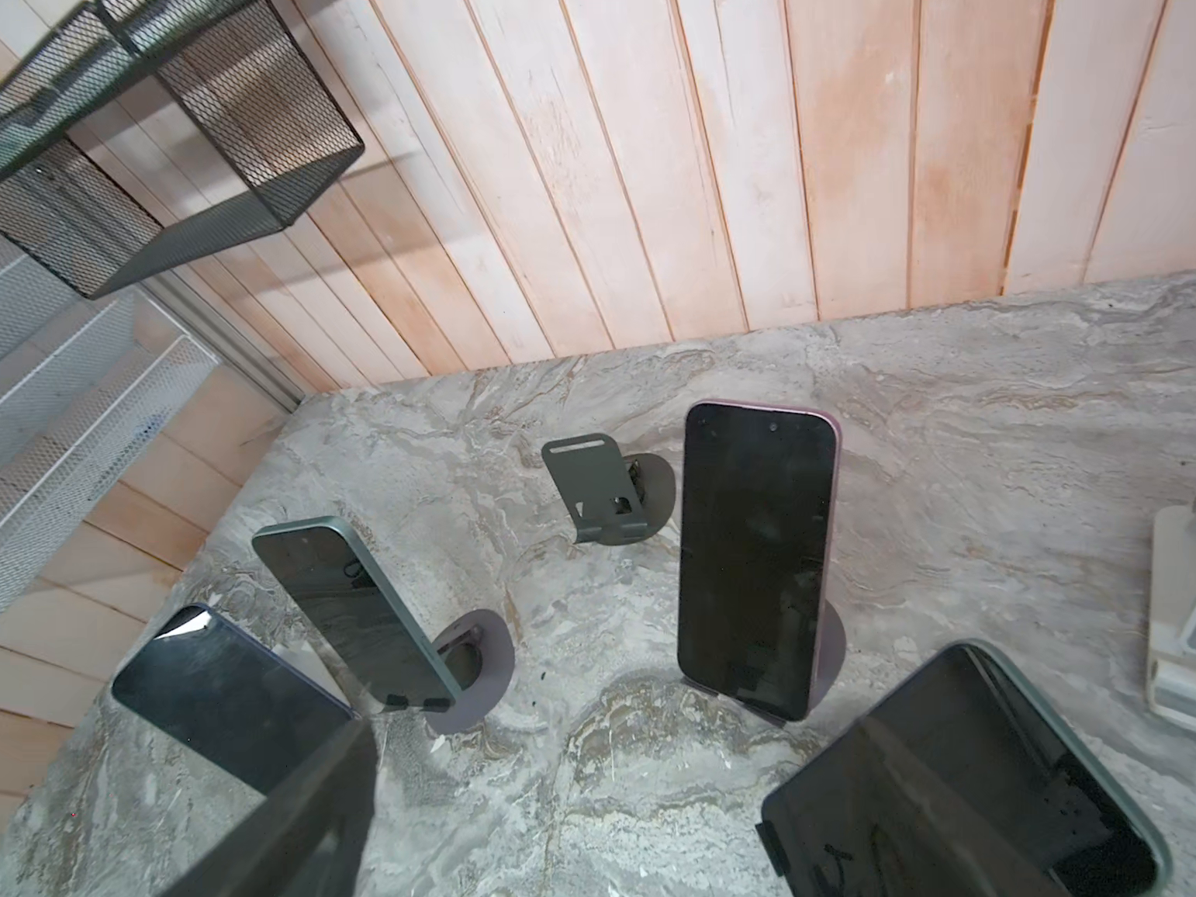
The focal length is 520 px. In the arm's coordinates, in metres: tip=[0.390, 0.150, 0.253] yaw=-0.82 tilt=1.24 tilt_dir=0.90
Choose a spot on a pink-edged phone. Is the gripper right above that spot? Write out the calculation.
Pink-edged phone: at (758, 559)
Spot straight below the gripper: (783, 872)
Gap right in the picture ≈ 0.024 m (measured in the arm's xy plane; from this camera angle, the point appears left of the landing spot)
Gap up in the picture ≈ 0.103 m
Picture right, in the arm's axes = (cos(yaw), sin(yaw)) = (cos(-0.82), sin(-0.82)) = (0.682, -0.731)
Picture up, in the arm's axes = (-sin(yaw), cos(yaw)) = (0.731, 0.682)
Move = gap right * picture right + gap up * picture up = 0.024 * (0.682, -0.731) + 0.103 * (0.731, 0.682) = (0.092, 0.053) m
Target = tip + move = (0.390, 0.150) + (0.092, 0.053) = (0.482, 0.203) m
Distance to move = sqrt(0.092^2 + 0.053^2) = 0.106 m
Lined up (within 0.02 m)? 0.106 >= 0.02, so no
